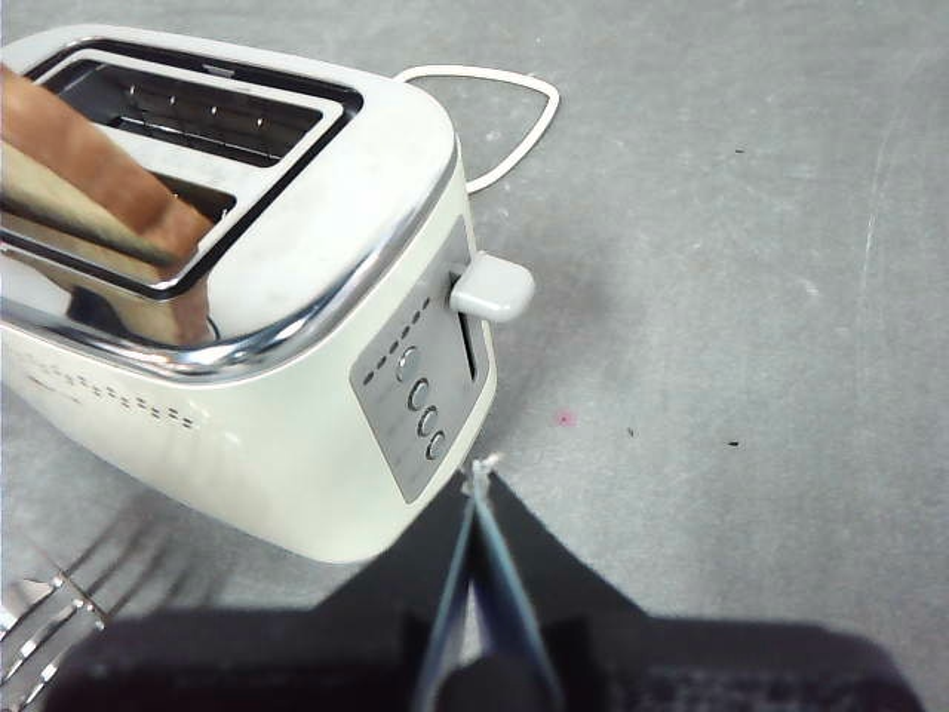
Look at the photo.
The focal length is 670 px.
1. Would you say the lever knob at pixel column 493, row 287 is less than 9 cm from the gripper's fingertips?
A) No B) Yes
A) No
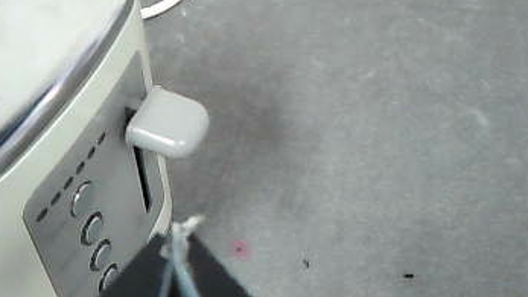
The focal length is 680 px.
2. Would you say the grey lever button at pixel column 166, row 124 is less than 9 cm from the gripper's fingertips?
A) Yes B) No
B) No
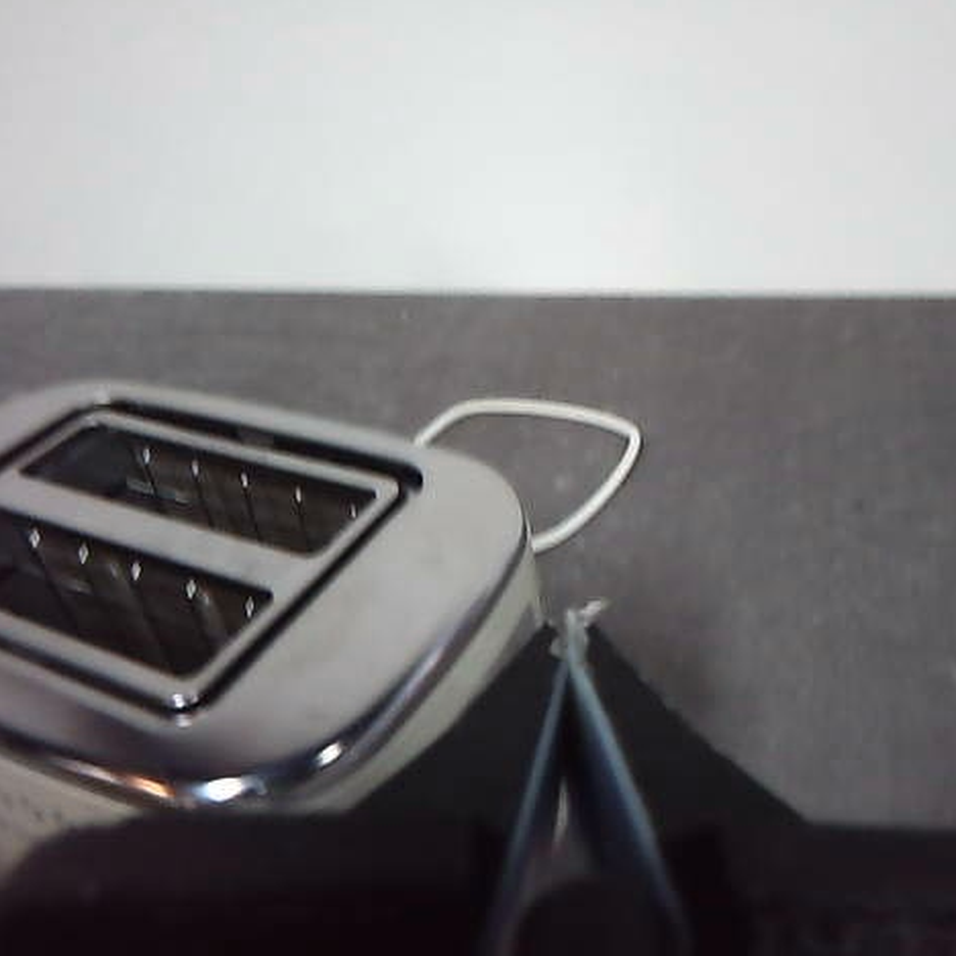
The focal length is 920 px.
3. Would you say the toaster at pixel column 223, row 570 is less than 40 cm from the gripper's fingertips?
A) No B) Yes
B) Yes
